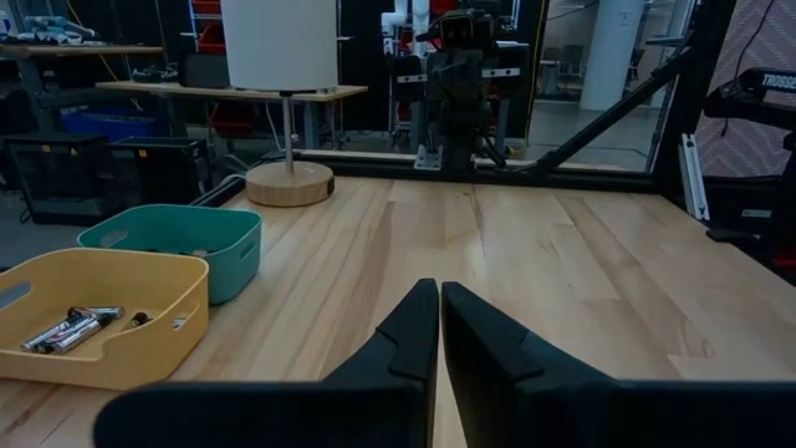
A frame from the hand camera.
Which way to the yellow tray at (x=153, y=284) from the tool tip, left or right? Use a full sentence. Aligning the TCP with the yellow tray at (x=153, y=284) requires a shift to the left.
How far forward until the jaws are level with the teal plastic tray at (x=214, y=234)? Give it in metres. Use a full sentence. Only counting the approach direction, the teal plastic tray at (x=214, y=234) is forward of the fingertip plane by 0.320 metres.
Gripper needs to go left or right to reach the teal plastic tray at (x=214, y=234)? Use a full sentence. In the photo, the teal plastic tray at (x=214, y=234) is found to the left of the gripper.
how much further does the gripper need to advance to be level with the yellow tray at (x=153, y=284)
Give it in metres. Use a full sentence. Only counting the approach direction, the yellow tray at (x=153, y=284) is forward of the fingertip plane by 0.219 metres.
